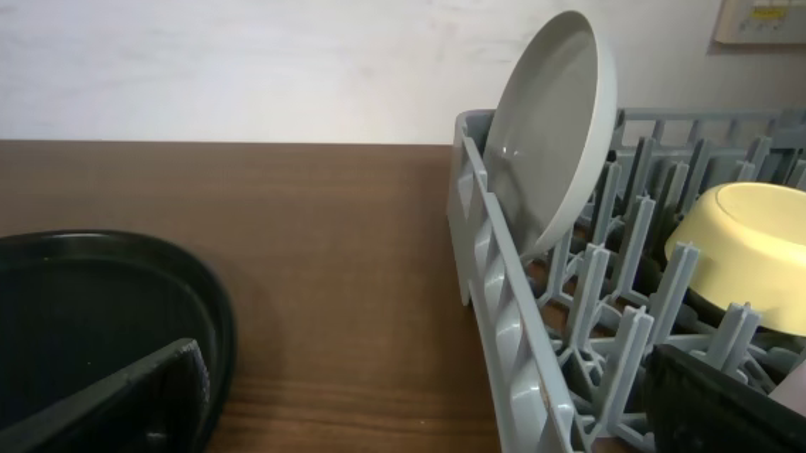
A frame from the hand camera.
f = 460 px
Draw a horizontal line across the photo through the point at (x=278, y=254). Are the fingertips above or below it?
In the photo, the fingertips are below the point at (x=278, y=254).

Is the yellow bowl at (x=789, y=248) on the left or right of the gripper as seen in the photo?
Right, as far as I can tell.

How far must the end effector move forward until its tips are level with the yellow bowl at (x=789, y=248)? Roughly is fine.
15 centimeters from the fingertips.

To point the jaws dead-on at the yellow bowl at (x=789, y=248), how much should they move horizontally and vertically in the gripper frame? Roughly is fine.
It's 21 centimeters right and 6 centimeters down in the gripper's frame.

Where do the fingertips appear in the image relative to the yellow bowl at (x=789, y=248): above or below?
In the image, the fingertips are below the yellow bowl at (x=789, y=248).

